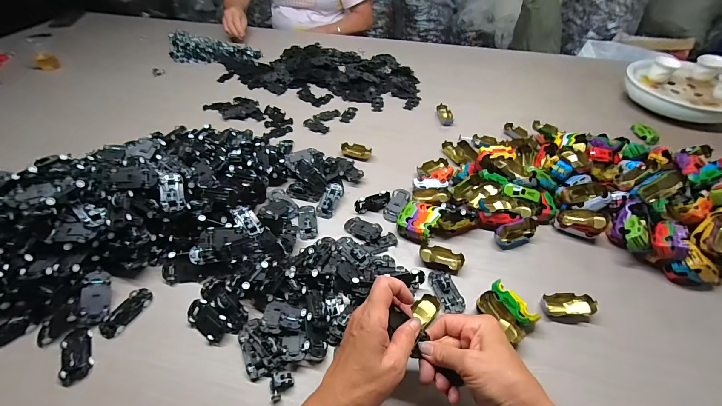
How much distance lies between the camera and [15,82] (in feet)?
2.968

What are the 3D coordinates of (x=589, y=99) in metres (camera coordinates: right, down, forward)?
(0.617, -0.279, 0.836)

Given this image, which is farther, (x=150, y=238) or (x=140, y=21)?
(x=140, y=21)

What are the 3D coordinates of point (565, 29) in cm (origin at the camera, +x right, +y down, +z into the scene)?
(127.9, -109.0, 194.5)

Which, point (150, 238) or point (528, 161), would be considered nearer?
point (150, 238)

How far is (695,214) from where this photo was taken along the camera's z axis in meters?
0.471

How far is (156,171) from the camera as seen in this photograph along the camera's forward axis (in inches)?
18.35

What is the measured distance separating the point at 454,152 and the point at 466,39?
1.769m

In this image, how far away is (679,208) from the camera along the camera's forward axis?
47.6 centimetres

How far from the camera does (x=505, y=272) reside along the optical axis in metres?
0.463

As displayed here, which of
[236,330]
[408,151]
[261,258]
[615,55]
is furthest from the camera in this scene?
[615,55]

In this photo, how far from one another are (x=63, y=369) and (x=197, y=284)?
164 millimetres

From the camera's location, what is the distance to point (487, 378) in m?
0.267

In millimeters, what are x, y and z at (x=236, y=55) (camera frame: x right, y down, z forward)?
(-378, -448, 945)

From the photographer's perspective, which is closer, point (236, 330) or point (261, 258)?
point (236, 330)

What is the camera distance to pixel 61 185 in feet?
1.446

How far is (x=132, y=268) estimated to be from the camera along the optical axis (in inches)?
17.53

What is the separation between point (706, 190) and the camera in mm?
499

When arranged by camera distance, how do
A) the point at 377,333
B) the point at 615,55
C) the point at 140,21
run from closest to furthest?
the point at 377,333 < the point at 140,21 < the point at 615,55

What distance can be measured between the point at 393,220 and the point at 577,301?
281 mm

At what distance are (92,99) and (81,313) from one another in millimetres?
972

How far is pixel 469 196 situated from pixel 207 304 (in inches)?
17.51

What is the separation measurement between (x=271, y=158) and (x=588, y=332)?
55.1 centimetres
